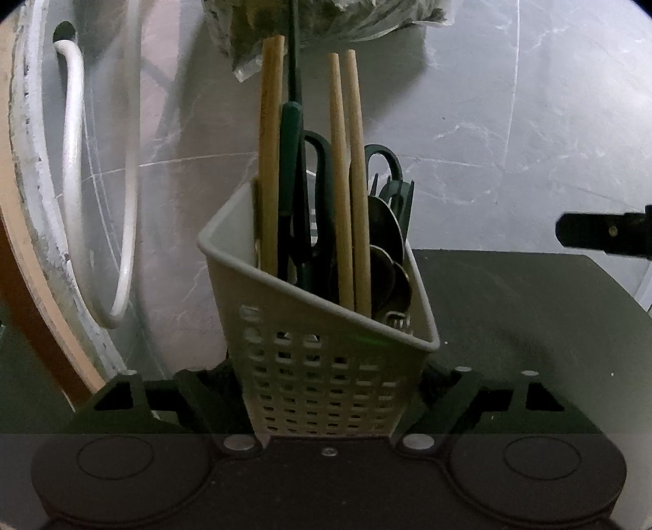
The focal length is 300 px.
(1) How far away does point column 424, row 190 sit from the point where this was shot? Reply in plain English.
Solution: Seen from the camera, point column 424, row 190 lies at a depth of 15.8 inches.
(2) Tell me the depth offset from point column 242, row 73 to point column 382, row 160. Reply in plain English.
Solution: The camera's distance to point column 382, row 160 is greater than its distance to point column 242, row 73 by 6.0 inches.
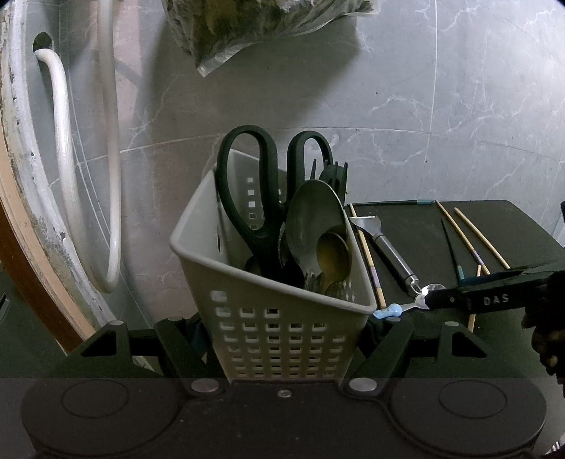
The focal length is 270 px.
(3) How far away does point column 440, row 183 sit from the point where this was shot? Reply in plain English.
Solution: Seen from the camera, point column 440, row 183 lies at a depth of 18.1 inches.
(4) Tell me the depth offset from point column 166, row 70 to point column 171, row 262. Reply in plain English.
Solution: The camera's distance to point column 171, row 262 is greater than its distance to point column 166, row 70 by 7.0 inches.
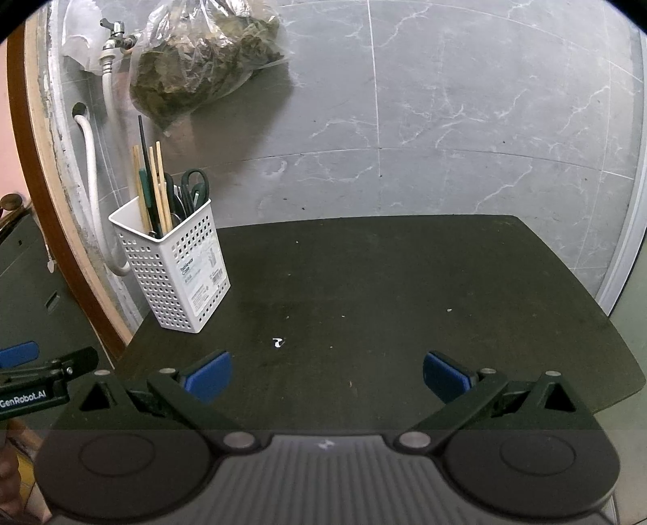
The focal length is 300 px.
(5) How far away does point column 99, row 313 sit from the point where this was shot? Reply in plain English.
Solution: Seen from the camera, point column 99, row 313 lies at a depth of 23.8 inches.
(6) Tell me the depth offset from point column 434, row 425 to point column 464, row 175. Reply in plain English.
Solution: The camera's distance to point column 464, row 175 is greater than its distance to point column 434, row 425 by 18.7 inches.
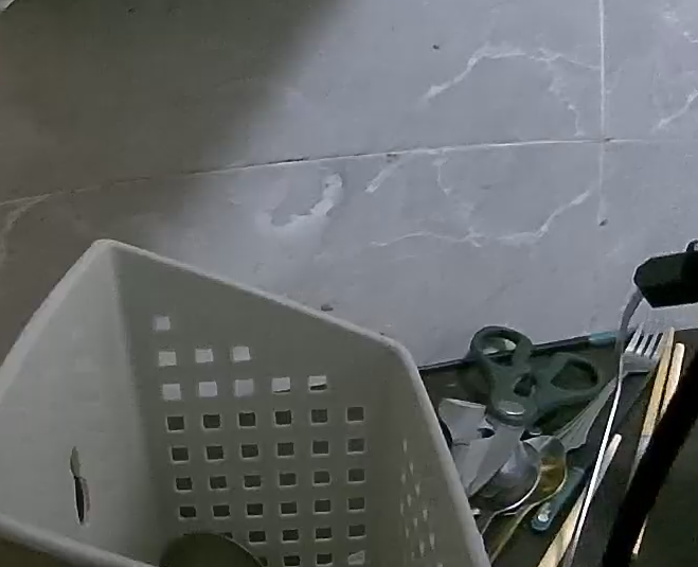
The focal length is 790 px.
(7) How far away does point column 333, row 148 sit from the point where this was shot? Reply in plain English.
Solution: Seen from the camera, point column 333, row 148 lies at a depth of 17.3 inches.
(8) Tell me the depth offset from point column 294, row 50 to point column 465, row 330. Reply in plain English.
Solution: The camera's distance to point column 465, row 330 is greater than its distance to point column 294, row 50 by 3.2 inches.
